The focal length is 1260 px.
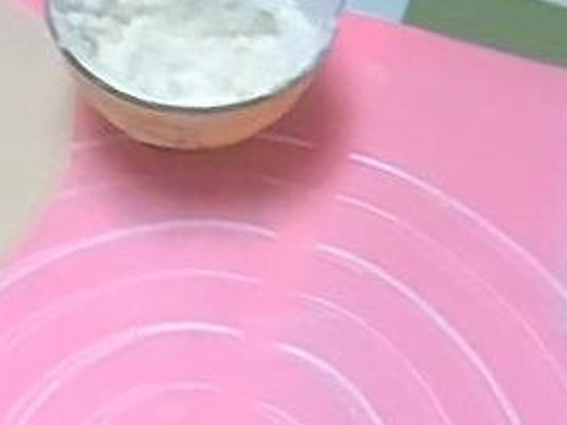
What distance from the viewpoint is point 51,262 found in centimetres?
50.6

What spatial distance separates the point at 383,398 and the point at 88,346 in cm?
11.6

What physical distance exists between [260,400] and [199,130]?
4.27 inches

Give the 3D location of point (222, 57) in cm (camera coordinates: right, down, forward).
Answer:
(-2.7, -6.7, 55.0)

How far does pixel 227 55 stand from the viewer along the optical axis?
0.55 meters

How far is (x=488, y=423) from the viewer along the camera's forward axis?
0.48m

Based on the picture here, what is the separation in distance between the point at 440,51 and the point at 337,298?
0.14m

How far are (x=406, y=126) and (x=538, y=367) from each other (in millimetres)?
122

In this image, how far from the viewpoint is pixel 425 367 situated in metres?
0.49

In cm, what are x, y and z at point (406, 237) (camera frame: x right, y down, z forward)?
(5.0, 1.1, 52.7)

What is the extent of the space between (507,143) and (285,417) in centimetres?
16.3

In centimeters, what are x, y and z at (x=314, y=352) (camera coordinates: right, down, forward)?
(1.2, 5.5, 49.2)

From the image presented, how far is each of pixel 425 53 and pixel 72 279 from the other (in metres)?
0.20

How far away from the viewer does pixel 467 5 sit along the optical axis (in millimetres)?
616

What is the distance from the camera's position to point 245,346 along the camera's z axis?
1.613 feet

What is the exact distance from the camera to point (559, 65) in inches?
23.84

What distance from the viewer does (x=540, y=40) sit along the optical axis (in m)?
0.61

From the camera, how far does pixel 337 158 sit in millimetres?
542
